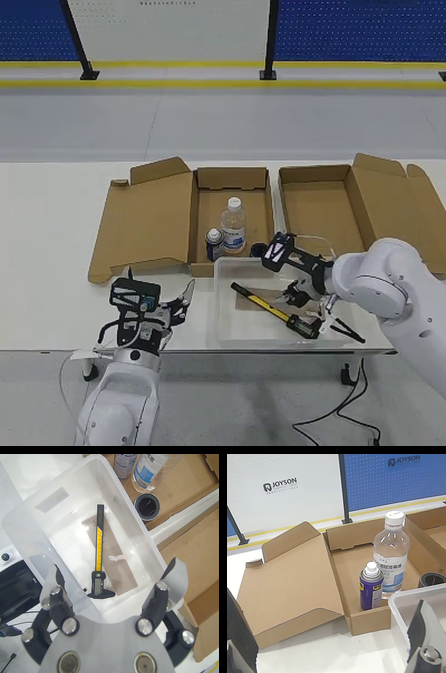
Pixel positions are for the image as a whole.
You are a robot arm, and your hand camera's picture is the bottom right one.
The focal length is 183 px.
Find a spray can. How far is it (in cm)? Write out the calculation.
Position in the image: (371, 585)
Endpoints: (359, 586), (381, 586)
Apparent span = 381 - 359 = 22 px
Actual span ≈ 4.1 cm
Depth = focal length * actual span / apparent span = 183 * 4.1 / 22 = 34.1 cm
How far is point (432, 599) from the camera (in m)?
0.309
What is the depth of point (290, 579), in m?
0.455
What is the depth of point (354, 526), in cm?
53.4
